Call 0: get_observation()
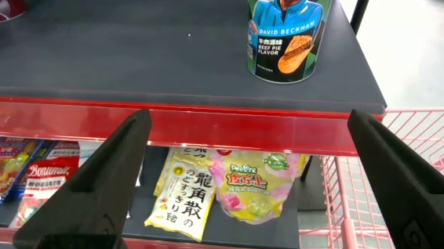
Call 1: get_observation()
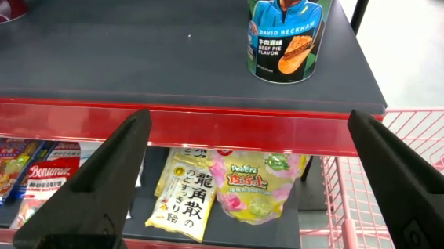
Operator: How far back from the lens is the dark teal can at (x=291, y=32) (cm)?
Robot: Approx. 19.7 centimetres.
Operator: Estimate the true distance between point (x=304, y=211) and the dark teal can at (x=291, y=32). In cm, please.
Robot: Approx. 96.6 centimetres.
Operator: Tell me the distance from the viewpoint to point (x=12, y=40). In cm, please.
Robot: Approx. 31.4 centimetres.
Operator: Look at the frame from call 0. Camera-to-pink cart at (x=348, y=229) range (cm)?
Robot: Approx. 35.3 centimetres.
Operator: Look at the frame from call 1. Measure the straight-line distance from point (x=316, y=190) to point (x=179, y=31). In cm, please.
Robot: Approx. 95.2 centimetres.
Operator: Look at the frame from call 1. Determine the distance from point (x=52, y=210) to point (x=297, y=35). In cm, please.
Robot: Approx. 18.9 centimetres.
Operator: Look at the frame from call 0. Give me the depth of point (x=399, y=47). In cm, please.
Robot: Approx. 187.6 centimetres.
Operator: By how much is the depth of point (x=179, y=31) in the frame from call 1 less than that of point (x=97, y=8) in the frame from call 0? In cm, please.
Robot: 5.7 centimetres.
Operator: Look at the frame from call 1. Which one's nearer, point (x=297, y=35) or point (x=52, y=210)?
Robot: Point (x=52, y=210).
